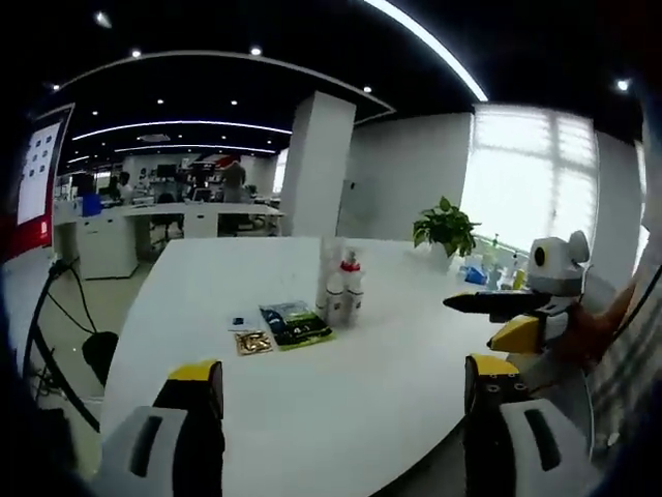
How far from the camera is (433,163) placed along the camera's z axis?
2455mm

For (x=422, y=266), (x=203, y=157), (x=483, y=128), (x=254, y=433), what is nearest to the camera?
(x=254, y=433)

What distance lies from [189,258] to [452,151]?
284.9 centimetres

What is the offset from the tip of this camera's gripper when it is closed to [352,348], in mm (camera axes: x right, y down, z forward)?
(25, 114, 272)

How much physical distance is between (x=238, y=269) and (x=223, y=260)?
0.113 metres

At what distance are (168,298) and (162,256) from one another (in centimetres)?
37.3

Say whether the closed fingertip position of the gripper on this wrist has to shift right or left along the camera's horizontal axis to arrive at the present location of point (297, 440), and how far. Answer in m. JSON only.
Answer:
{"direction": "left", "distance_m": 0.050}

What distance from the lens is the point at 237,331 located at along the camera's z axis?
0.377 m

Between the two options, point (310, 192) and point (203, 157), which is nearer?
point (310, 192)

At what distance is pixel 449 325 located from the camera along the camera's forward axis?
0.514m

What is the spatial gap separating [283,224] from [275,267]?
2.391m

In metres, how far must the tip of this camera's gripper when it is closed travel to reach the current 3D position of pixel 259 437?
0.197

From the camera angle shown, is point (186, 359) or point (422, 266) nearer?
point (186, 359)

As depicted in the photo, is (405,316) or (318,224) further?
(318,224)

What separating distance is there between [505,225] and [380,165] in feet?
6.871

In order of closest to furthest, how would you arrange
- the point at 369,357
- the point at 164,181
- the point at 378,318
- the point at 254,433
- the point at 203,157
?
the point at 254,433
the point at 369,357
the point at 378,318
the point at 164,181
the point at 203,157

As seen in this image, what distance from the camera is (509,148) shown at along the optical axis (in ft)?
5.364

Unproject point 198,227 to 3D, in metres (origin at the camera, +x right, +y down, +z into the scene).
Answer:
(-1.479, -0.361, 1.901)

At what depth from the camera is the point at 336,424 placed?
23.0 cm

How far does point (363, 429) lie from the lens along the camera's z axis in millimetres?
225

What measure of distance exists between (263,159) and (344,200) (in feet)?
10.062

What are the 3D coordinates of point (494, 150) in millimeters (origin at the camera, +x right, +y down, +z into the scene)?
(1761, -1272, 1791)

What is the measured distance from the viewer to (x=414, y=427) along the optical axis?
22.7 centimetres

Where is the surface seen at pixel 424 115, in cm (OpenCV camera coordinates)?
(119.6, -208.8, 243.7)

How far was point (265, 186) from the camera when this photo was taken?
5343 millimetres

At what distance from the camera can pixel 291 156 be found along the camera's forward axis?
2792 mm

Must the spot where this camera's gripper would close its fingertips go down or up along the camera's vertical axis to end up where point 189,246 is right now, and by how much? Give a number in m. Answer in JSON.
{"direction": "up", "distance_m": 0.117}
